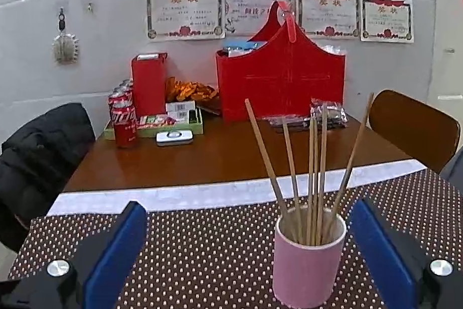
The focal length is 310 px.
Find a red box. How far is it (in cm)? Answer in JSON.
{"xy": [148, 73], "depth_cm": 93.3}
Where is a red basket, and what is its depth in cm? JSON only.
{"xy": [288, 73], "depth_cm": 95.0}
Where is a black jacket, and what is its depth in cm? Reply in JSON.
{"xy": [42, 155], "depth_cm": 62.5}
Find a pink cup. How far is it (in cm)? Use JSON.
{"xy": [305, 273], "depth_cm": 31.1}
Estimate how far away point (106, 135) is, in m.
0.827
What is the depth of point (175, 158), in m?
0.735
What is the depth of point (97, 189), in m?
0.585
